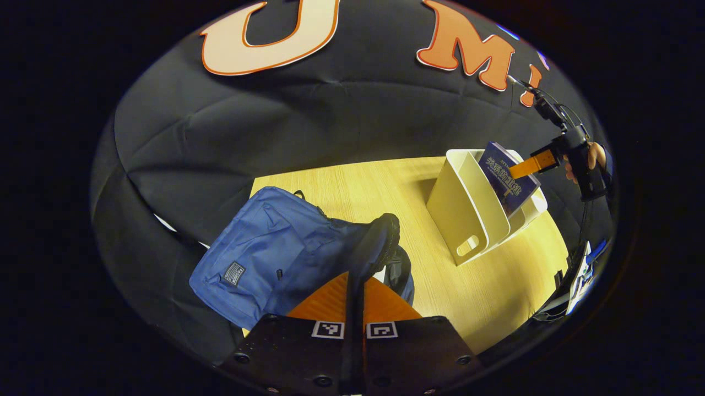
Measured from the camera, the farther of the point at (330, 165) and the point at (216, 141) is the point at (330, 165).
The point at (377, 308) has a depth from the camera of 8.5 cm.
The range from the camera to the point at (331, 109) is 35.1 cm.
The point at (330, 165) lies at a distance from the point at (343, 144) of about 10.4 cm.
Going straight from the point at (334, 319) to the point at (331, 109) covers 42.3 cm.
